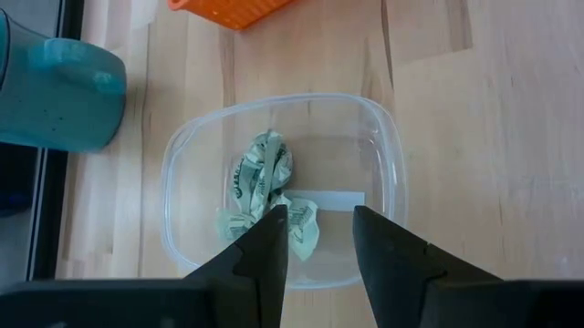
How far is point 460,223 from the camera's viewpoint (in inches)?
6.03

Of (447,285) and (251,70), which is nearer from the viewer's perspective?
(447,285)

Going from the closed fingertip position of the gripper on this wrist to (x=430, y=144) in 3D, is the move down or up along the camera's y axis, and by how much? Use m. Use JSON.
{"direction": "up", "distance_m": 0.032}

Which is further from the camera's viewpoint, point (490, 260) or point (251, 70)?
point (251, 70)

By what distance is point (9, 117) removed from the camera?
0.739ft

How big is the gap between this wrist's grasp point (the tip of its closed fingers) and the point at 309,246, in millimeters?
66

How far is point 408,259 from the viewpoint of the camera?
0.218 feet

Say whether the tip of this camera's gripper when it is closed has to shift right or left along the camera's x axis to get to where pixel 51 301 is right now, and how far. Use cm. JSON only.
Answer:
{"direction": "left", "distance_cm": 3.9}

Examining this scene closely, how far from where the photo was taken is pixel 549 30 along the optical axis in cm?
14.7

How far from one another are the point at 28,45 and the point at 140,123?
9.6 cm

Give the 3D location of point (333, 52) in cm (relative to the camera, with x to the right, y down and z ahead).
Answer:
(2.7, -7.8, 20.0)

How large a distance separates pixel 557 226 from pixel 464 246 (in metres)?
0.040

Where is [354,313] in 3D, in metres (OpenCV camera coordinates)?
(0.035, 0.086, 0.171)

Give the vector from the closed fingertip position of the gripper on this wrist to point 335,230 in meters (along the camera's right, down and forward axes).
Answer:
(0.015, 0.020, 0.073)

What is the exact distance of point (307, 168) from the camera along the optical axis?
0.197 metres

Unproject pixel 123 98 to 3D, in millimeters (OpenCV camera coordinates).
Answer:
(-169, -67, 290)

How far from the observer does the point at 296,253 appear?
0.587 ft

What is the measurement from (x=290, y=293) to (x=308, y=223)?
53mm

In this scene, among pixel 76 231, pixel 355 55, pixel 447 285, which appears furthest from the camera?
pixel 76 231

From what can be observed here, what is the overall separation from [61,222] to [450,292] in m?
0.398

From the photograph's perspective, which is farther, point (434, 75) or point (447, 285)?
point (434, 75)

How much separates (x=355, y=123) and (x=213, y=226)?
13.0cm

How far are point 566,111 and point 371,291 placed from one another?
0.135 meters

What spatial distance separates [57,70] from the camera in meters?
0.229

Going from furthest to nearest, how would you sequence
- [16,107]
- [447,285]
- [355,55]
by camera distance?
[16,107], [355,55], [447,285]

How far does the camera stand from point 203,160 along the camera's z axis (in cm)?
24.0

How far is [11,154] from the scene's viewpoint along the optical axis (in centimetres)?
35.3
